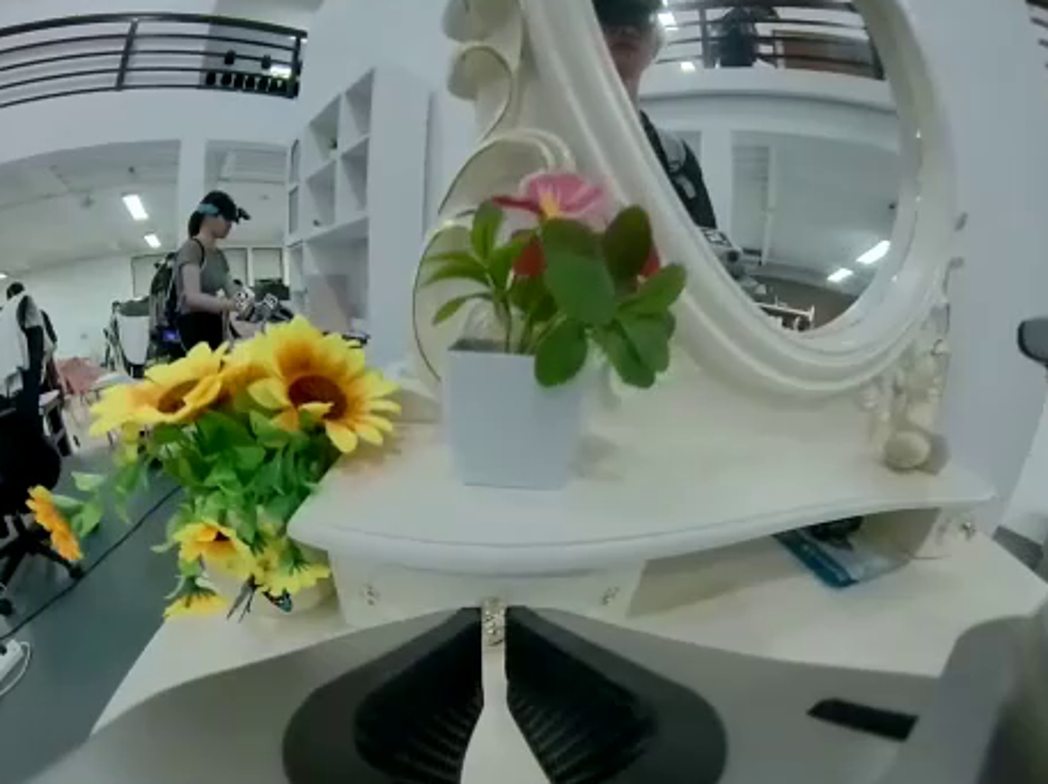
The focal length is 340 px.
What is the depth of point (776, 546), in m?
0.27
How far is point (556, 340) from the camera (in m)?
0.13
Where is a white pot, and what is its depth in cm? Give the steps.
Location: (517, 413)
Edges: (442, 412), (578, 427)
Apparent size = sqrt((578 - 442)^2 + (427 - 412)^2) = 137 px
Actual size: about 6.3 cm
Distance from the camera = focal length * actual size / apparent size = 340 * 6.3 / 137 = 15.6 cm
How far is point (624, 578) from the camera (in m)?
0.16
